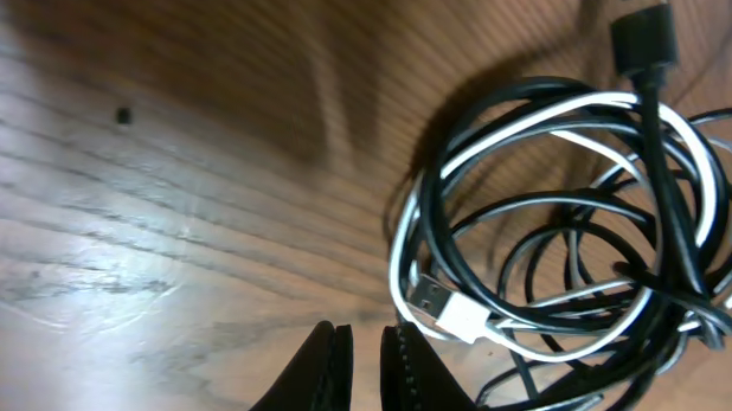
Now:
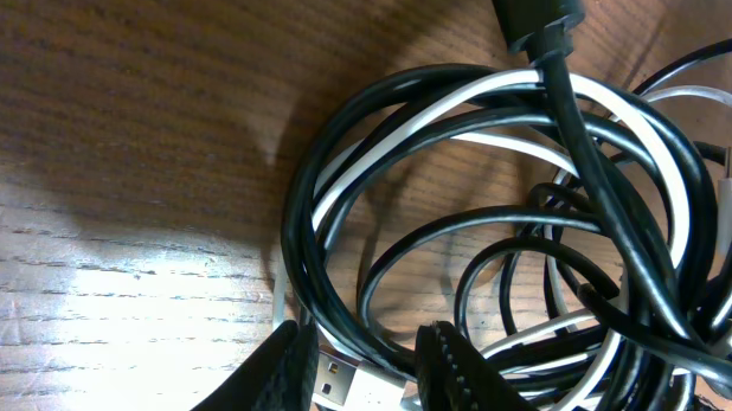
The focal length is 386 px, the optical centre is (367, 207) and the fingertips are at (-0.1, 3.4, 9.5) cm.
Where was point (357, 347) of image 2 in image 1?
[455, 276]
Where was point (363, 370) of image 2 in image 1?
[458, 293]
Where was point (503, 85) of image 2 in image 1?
[608, 101]
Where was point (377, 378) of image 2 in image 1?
[470, 300]
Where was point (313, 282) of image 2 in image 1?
[438, 213]
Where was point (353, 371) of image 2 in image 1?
[449, 294]
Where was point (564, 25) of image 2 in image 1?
[664, 67]
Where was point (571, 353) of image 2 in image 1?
[610, 304]
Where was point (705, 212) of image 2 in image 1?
[722, 214]
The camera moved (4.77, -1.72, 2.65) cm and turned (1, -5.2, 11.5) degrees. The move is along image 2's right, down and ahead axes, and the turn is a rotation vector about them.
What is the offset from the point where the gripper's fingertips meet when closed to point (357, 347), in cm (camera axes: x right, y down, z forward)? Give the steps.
Match in image 1: (455, 276)
Lens distortion: small
With the camera's turn undone = (455, 276) rotated by (-1, 5.2, -11.5) degrees = (506, 262)
Disparity in x = 506 - 357 = 149 px
Pixels from centre = 506 - 367 = 139 px
Depth = (focal length · move right - pixels from centre · move ahead) / disparity = (386 · 4.77 - 139 · 2.65) / 149 = (1841.22 - 368.35) / 149 = 1472.87 / 149 = 9.9 cm
Right of the camera = (x - centre x) · depth / focal length = (357 - 367) · 9.9 / 386 = -0.3 cm
Down from the camera = (y - centre y) · depth / focal length = (347 - 207) · 9.9 / 386 = 3.6 cm
From the fingertips = (right, down, depth) - fingertips = (-0.3, 3.6, 9.9) - (-0.1, 3.4, 9.5) = (-0.2, 0.2, 0.4) cm
Would the fingertips close on that exact spot? yes
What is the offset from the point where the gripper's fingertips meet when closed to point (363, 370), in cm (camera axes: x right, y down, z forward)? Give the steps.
Match in image 1: (458, 293)
Lens distortion: small
With the camera's turn undone = (458, 293) rotated by (-1, 5.2, -11.5) degrees = (513, 278)
Disparity in x = 513 - 363 = 150 px
Pixels from centre = 513 - 367 = 146 px
Depth = (focal length · move right - pixels from centre · move ahead) / disparity = (386 · 4.77 - 146 · 2.65) / 150 = (1841.22 - 386.9) / 150 = 1454.32 / 150 = 9.7 cm
Right of the camera = (x - centre x) · depth / focal length = (363 - 367) · 9.7 / 386 = -0.1 cm
Down from the camera = (y - centre y) · depth / focal length = (370 - 207) · 9.7 / 386 = 4.1 cm
From the fingertips = (right, down, depth) - fingertips = (-0.1, 4.1, 9.7) - (-0.1, 3.4, 9.5) = (0.0, 0.7, 0.2) cm
Would the fingertips close on that exact spot? yes
